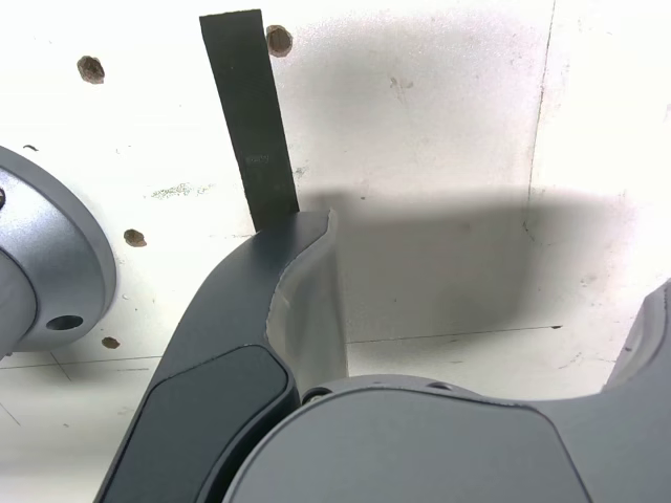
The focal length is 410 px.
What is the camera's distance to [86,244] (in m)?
0.16

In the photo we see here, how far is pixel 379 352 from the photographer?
8.41 inches

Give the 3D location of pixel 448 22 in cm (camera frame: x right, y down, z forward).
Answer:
(3.7, -7.3, 12.9)

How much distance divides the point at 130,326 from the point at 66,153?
0.294 ft

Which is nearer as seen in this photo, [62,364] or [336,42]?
[336,42]

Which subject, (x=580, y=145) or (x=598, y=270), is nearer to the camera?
(x=580, y=145)

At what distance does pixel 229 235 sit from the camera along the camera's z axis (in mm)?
173

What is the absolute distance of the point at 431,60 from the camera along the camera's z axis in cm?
13.5

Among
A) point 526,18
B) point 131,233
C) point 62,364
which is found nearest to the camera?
point 526,18

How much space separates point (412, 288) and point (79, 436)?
23.1cm

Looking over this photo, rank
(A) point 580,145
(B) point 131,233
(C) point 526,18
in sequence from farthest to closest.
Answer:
(B) point 131,233
(A) point 580,145
(C) point 526,18

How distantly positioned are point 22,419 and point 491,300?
28.0cm

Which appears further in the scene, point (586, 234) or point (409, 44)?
point (586, 234)

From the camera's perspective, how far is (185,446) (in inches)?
2.38

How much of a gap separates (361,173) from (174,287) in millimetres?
101

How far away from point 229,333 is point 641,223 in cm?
17.8

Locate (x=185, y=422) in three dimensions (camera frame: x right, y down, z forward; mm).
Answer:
(-23, 27, 64)

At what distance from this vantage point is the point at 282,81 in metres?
0.14

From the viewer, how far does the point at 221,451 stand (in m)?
0.06

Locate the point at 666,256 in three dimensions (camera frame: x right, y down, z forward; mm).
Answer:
(148, 2, 180)

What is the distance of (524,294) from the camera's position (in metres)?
0.19

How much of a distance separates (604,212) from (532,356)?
8.7 centimetres

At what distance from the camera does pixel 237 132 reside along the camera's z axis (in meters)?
0.15
